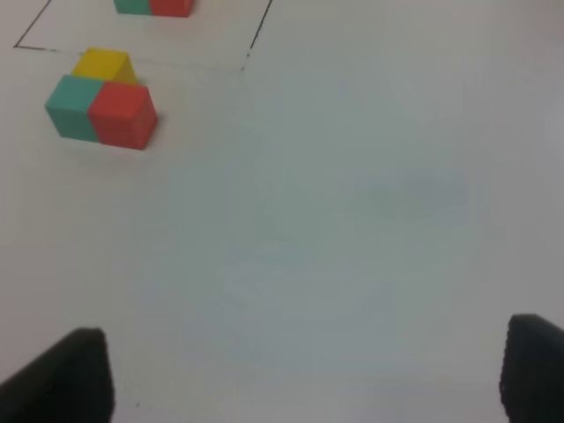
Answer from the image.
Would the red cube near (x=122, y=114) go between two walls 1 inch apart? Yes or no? no
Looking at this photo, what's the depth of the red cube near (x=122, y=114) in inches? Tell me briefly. It's 16.9 inches away.
